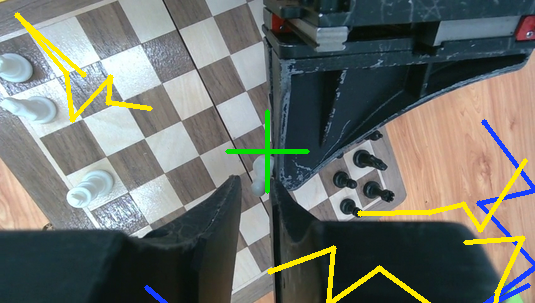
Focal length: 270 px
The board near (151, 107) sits 202 mm from the camera.
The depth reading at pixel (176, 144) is 211 mm.
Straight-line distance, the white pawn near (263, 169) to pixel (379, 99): 70 mm.
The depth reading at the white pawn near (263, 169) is 152 mm.
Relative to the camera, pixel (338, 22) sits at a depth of 76 mm.
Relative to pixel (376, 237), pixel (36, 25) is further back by 142 mm.
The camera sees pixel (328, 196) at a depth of 259 mm.
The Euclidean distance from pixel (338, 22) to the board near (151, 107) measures 164 mm.
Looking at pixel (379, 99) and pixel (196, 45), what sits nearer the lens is pixel (379, 99).
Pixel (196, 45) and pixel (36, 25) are 101 mm apart.
